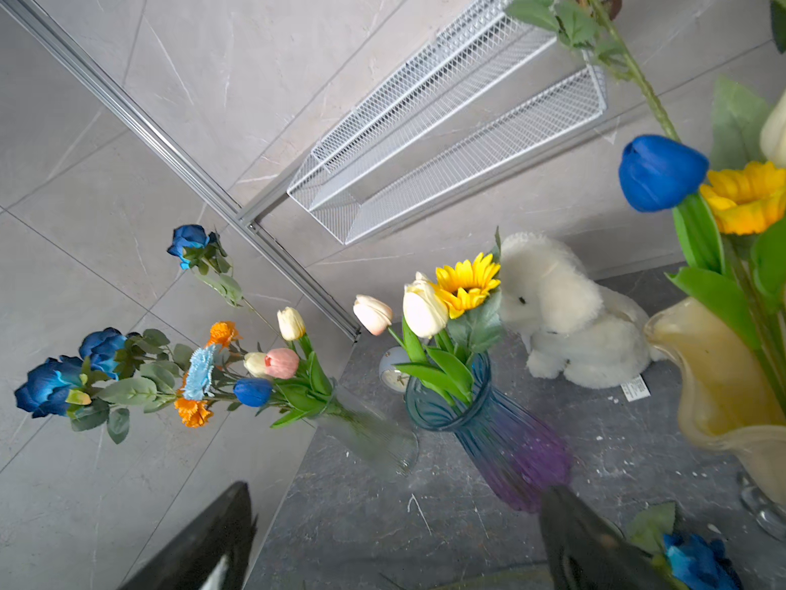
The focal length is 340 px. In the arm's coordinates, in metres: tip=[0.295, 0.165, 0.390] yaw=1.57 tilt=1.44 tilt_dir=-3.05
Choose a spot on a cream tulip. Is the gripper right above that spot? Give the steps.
Cream tulip: at (425, 310)
Spot straight below the gripper: below the image
Offset right in the image: about -0.027 m
Offset up in the image: about 0.177 m
Image right, in the arm's axes = (cos(yaw), sin(yaw)) = (cos(1.57), sin(1.57)) = (0.001, 1.000)
Image up, in the arm's axes = (-sin(yaw), cos(yaw)) = (-1.000, 0.001)
Move = offset right * image right + offset up * image up = -0.027 * (0.001, 1.000) + 0.177 * (-1.000, 0.001) = (-0.177, -0.027) m
Target = tip + move = (0.295, 0.165) + (-0.177, -0.027) = (0.118, 0.138) m
Length of the move = sqrt((-0.177)^2 + (-0.027)^2) = 0.179 m
Lined up (within 0.02 m)? 0.179 >= 0.02, so no
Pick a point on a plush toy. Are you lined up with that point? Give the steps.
Plush toy: at (579, 325)
Spot straight below the gripper: below the image
Offset right in the image: about 0.076 m
Offset up in the image: about 0.232 m
Image right, in the arm's axes = (cos(yaw), sin(yaw)) = (cos(1.57), sin(1.57)) = (0.001, 1.000)
Image up, in the arm's axes = (-sin(yaw), cos(yaw)) = (-1.000, 0.001)
Move = offset right * image right + offset up * image up = 0.076 * (0.001, 1.000) + 0.232 * (-1.000, 0.001) = (-0.232, 0.076) m
Target = tip + move = (0.295, 0.165) + (-0.232, 0.076) = (0.063, 0.241) m
Length of the move = sqrt((-0.232)^2 + 0.076^2) = 0.244 m
Lined up (within 0.02 m)? 0.244 >= 0.02, so no
